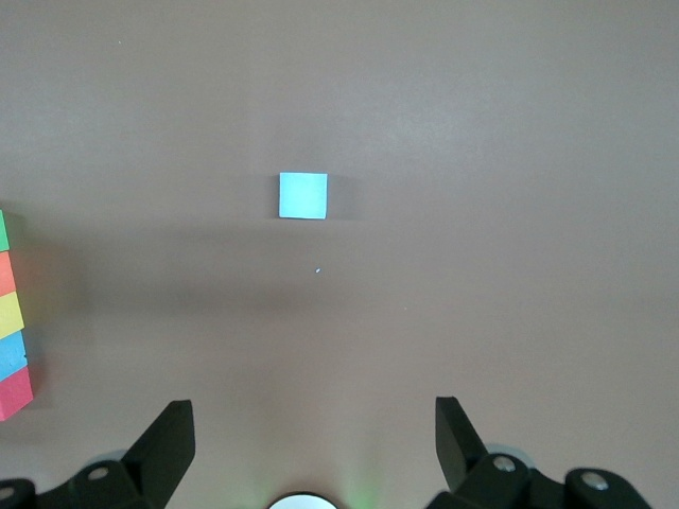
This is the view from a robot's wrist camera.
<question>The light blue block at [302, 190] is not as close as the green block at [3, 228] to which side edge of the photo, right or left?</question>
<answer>left</answer>
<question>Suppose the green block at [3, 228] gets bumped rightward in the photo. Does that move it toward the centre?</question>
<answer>yes</answer>
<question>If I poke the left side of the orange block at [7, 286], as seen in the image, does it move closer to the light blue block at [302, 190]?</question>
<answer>yes</answer>
